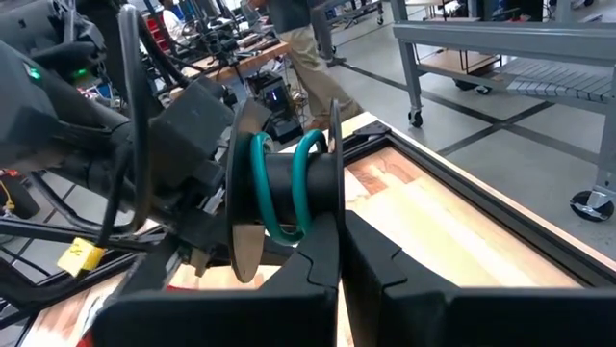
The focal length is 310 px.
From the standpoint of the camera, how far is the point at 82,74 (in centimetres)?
20.2

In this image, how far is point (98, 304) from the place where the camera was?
1.732 ft

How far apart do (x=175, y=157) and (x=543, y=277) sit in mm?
367

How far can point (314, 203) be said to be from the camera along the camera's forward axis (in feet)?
0.37

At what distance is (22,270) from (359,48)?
4.26 meters

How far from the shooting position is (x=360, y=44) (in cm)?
462.7

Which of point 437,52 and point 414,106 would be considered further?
point 414,106

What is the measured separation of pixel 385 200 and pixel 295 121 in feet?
7.44

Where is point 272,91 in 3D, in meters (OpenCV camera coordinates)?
(-0.293, -0.679, 2.670)

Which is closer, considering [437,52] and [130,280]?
[130,280]

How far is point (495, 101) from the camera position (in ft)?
6.92

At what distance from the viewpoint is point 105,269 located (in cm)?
57.5

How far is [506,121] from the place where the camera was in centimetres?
187.6

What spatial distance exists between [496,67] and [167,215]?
1783mm

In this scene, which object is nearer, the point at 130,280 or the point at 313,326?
the point at 313,326

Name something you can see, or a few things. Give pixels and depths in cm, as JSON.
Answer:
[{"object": "black reel", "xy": [289, 183], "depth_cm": 11.3}]

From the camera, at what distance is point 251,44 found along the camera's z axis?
2134 millimetres

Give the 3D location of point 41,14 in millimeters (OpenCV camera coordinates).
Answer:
(-178, -104, 208)
